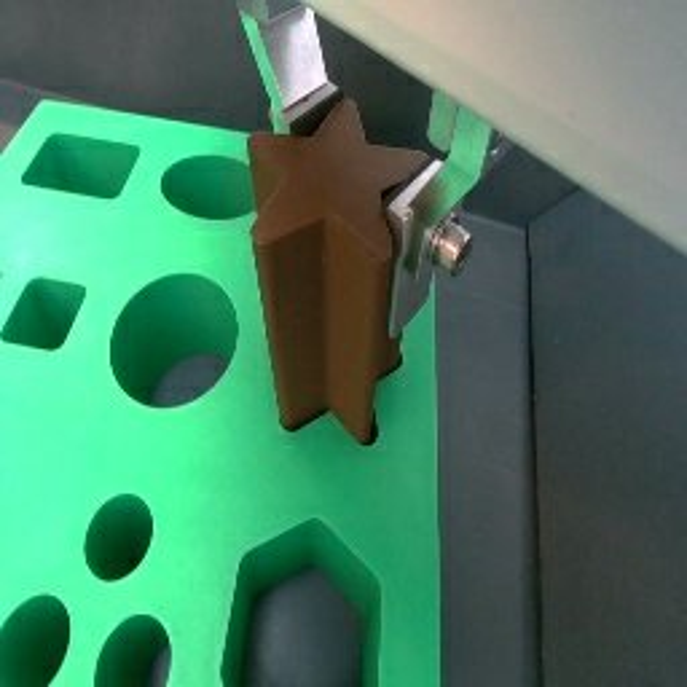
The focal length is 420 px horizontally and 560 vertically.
Which is the far one, the spot at x=591, y=240 or the spot at x=165, y=465?
1: the spot at x=591, y=240 2: the spot at x=165, y=465
Answer:
1
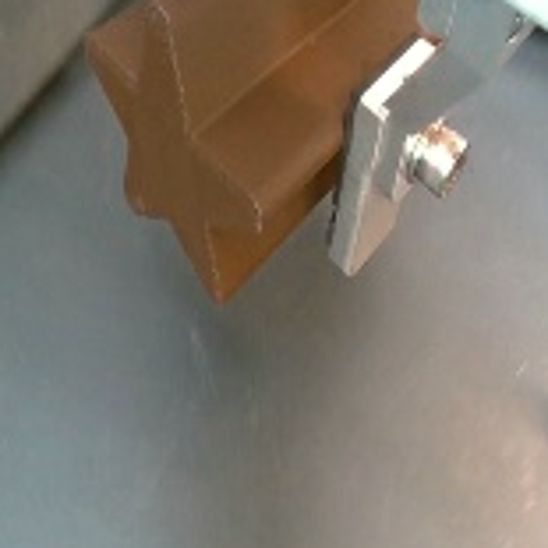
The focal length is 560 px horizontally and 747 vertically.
Which is the far one, the spot at x=457, y=224 or the spot at x=281, y=157?
1: the spot at x=457, y=224 2: the spot at x=281, y=157
Answer:
1
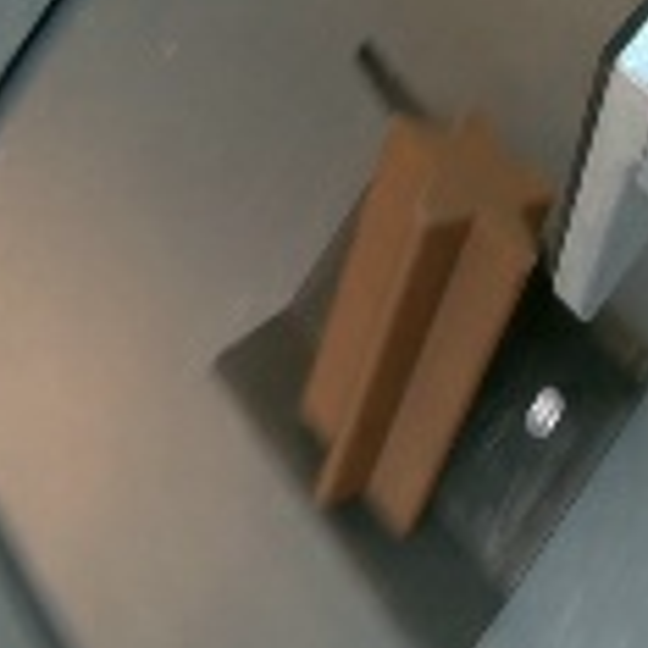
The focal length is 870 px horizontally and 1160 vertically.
Which is the far one, the spot at x=495, y=235 or the spot at x=324, y=517?
1: the spot at x=324, y=517 2: the spot at x=495, y=235
Answer:
1
